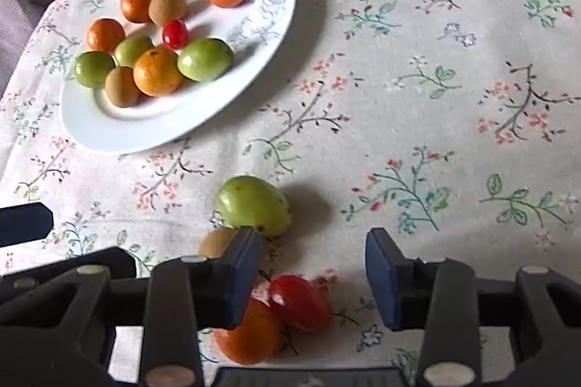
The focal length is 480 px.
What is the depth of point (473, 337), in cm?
6.7
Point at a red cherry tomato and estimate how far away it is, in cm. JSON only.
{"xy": [299, 303], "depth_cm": 19.0}
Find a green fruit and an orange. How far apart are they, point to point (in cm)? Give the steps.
Green fruit: pixel (246, 200), depth ≈ 22.1 cm
Orange: pixel (157, 76), depth ≈ 30.2 cm
Offset across the image ≈ 9.8 cm
Depth offset = 30.2 − 22.1 = 8.1 cm
Total distance = √(offset across the image² + depth offset²) = √(9.8² + 8.1²) = 12.7 cm
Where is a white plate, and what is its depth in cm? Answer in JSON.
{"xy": [253, 27], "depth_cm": 32.5}
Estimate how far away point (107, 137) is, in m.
0.304
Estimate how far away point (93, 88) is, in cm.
35.2
